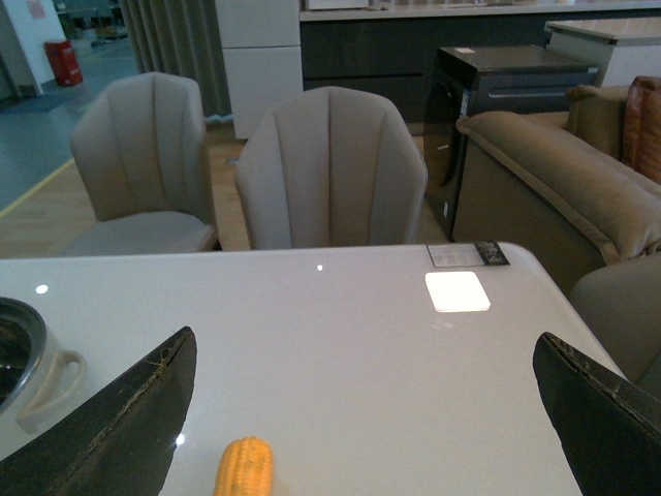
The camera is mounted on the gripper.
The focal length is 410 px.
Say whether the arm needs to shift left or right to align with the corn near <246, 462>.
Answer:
Left, judging by the image.
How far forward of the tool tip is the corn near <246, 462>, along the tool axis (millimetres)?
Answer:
Estimated 147 mm.
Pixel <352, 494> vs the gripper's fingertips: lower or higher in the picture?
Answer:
Pixel <352, 494> is lower in the picture.
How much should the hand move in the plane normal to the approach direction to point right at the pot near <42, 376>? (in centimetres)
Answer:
To line the gripper up with the pot near <42, 376> in its own frame, it should move 27.0 cm to the left and 21.2 cm down.
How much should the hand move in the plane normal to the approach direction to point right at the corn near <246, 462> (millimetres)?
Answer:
Move the gripper 84 mm to the left and 277 mm down.
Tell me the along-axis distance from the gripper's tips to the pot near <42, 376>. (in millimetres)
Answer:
Roughly 187 mm ahead of the tips.
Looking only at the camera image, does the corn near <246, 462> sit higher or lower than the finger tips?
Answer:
The corn near <246, 462> is lower in the camera image.
